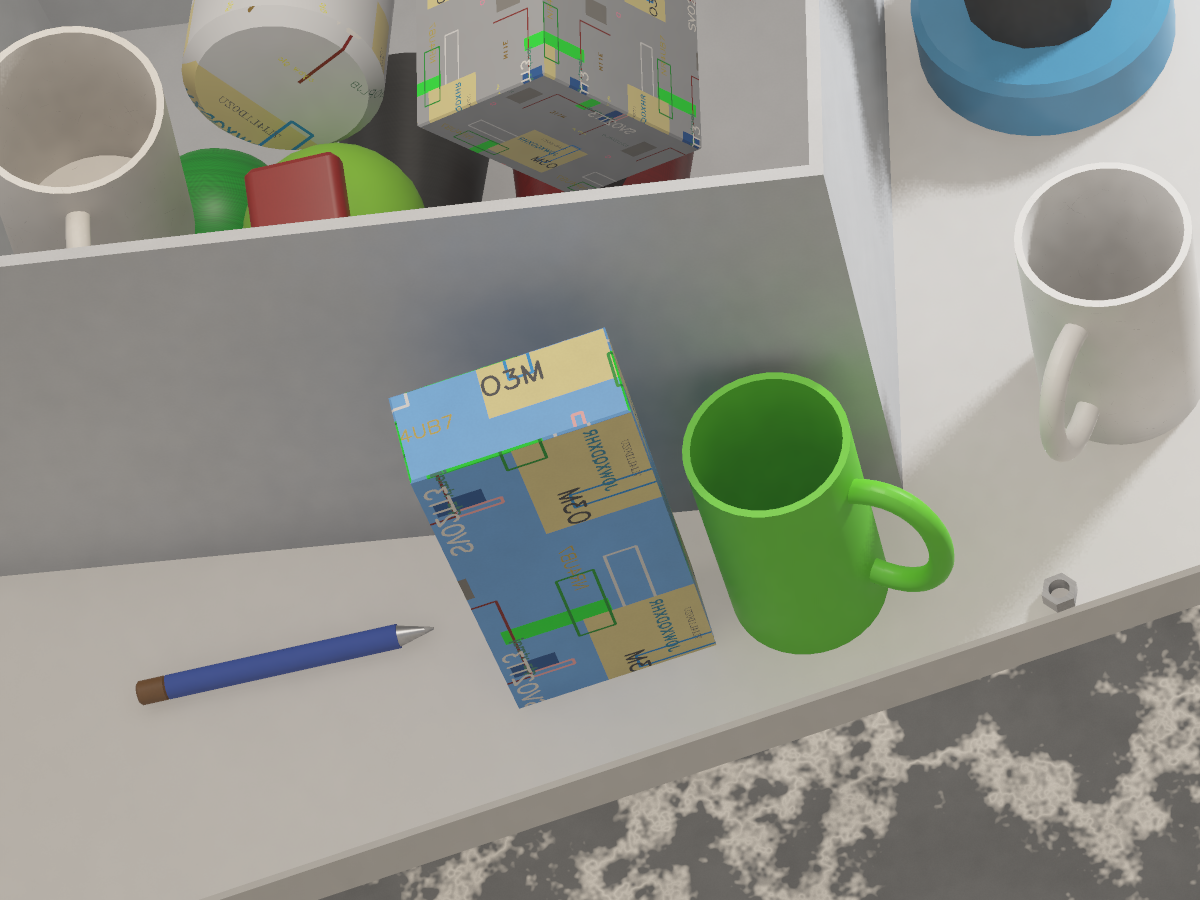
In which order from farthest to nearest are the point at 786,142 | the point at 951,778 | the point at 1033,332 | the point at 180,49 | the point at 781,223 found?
the point at 951,778 > the point at 180,49 > the point at 786,142 > the point at 1033,332 > the point at 781,223

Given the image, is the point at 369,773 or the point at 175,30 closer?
the point at 369,773

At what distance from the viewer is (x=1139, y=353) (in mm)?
1334

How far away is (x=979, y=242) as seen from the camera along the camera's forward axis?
1456 millimetres

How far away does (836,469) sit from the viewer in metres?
1.28

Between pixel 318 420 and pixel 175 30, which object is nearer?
pixel 318 420

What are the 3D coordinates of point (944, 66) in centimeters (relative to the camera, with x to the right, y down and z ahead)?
(14.9, -16.6, 146.9)

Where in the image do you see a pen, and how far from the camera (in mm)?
(277,662), 1405 mm

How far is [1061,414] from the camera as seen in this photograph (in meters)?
1.32

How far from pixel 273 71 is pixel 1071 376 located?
13.52 inches

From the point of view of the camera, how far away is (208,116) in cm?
139.8

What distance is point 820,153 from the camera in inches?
48.11

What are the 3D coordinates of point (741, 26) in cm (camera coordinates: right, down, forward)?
(6.4, -19.2, 154.2)

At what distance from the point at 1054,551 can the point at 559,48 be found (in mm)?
288

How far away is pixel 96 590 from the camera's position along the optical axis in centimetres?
145.5

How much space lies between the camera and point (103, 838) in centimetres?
138.9

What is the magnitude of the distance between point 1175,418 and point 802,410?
0.545 ft

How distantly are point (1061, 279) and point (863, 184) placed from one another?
0.317 ft
